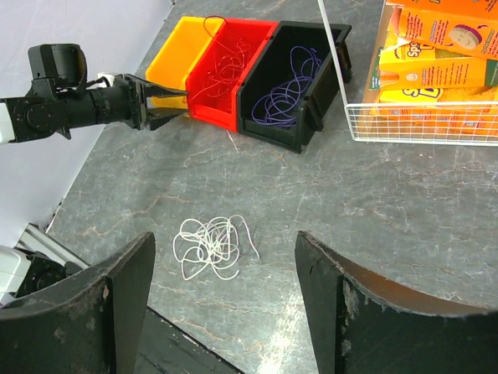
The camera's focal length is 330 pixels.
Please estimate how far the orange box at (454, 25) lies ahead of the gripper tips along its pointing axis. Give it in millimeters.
About 242 millimeters along the axis.
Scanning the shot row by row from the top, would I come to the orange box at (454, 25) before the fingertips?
Yes.
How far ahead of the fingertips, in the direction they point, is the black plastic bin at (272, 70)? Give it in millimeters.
414 millimeters or so.
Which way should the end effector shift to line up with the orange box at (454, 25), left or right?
It's right for the orange box at (454, 25).
